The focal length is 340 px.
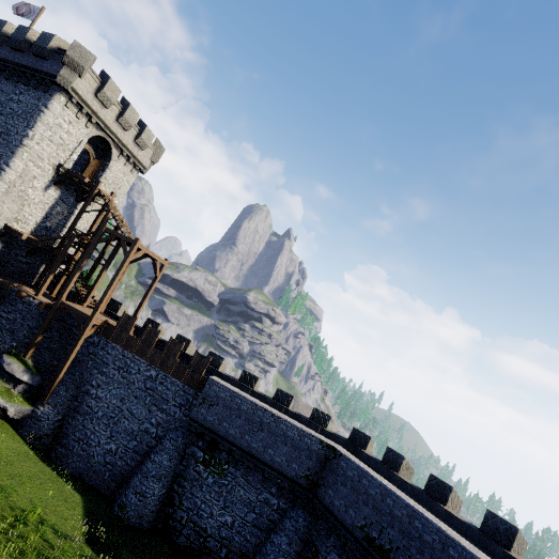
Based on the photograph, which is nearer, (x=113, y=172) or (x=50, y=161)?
(x=50, y=161)

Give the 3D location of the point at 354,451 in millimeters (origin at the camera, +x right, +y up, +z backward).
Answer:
(4821, -11163, -21199)

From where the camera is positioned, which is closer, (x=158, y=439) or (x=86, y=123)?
(x=158, y=439)

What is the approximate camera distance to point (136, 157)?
33.0 metres

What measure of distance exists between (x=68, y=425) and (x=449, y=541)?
2207 cm

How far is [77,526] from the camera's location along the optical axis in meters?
15.6

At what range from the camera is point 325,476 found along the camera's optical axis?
17.2 metres

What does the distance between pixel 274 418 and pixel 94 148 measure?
27613 mm

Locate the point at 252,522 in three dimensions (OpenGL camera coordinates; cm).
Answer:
(-147, -1339, -1781)

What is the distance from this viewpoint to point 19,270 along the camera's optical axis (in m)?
26.9

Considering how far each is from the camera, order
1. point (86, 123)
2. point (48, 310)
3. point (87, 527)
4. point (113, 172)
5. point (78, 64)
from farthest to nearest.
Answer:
1. point (113, 172)
2. point (86, 123)
3. point (78, 64)
4. point (48, 310)
5. point (87, 527)

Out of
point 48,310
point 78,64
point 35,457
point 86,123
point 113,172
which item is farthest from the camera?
point 113,172

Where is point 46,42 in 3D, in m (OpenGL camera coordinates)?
(-16.51, 16.64, -25.71)

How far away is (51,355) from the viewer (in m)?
22.9

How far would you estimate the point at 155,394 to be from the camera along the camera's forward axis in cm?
2106

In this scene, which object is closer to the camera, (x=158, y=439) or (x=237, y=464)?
(x=237, y=464)

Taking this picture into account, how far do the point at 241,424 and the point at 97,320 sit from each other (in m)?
11.8

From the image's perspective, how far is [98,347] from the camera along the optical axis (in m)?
22.8

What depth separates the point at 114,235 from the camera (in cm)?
2384

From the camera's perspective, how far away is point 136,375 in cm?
2168

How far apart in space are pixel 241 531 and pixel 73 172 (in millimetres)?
27664

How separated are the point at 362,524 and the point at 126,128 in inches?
1313

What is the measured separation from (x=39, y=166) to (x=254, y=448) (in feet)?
82.7
